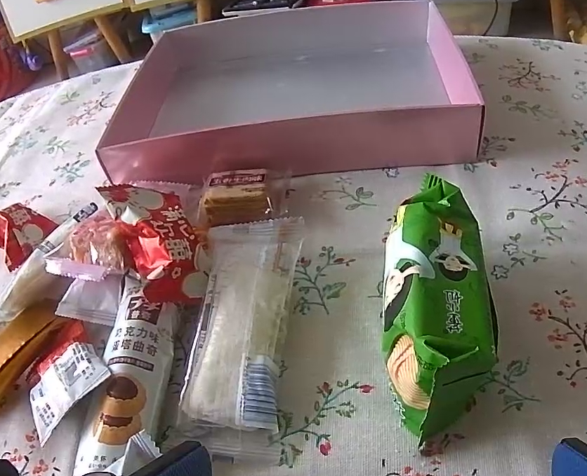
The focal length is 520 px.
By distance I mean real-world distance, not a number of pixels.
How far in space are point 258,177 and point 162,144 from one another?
0.067m

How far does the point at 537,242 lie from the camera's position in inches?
10.67

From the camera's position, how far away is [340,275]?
0.279m

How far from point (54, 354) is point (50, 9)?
1253 mm

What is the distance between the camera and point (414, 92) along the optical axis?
401 millimetres

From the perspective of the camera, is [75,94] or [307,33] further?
[75,94]

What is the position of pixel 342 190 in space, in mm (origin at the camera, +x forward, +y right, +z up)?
(330, 30, 30)

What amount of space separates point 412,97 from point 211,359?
26.6cm

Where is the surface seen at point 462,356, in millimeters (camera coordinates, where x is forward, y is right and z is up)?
(177, 60, -42)

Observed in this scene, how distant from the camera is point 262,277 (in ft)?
0.862

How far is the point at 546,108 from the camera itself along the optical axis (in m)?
0.369

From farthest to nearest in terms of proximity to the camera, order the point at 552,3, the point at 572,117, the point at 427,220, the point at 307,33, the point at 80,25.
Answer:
1. the point at 80,25
2. the point at 552,3
3. the point at 307,33
4. the point at 572,117
5. the point at 427,220

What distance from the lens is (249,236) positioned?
28.5cm

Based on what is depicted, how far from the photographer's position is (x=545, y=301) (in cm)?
24.3

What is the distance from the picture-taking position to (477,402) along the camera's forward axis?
212 mm

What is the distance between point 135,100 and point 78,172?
72 mm

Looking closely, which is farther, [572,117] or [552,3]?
[552,3]

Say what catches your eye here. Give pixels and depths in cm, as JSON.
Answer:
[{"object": "pale bar", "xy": [249, 325], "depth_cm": 24.1}, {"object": "pink box", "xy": [312, 132], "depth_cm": 31.9}, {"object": "green cracker pack", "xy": [439, 318], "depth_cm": 19.2}]
